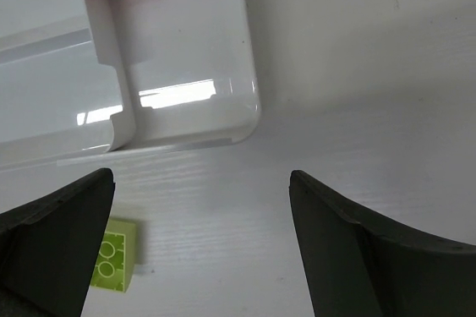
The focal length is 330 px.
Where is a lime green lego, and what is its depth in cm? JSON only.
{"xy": [114, 267], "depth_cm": 24.4}
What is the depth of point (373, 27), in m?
0.21
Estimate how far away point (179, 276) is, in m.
0.26
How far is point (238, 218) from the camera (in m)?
0.24
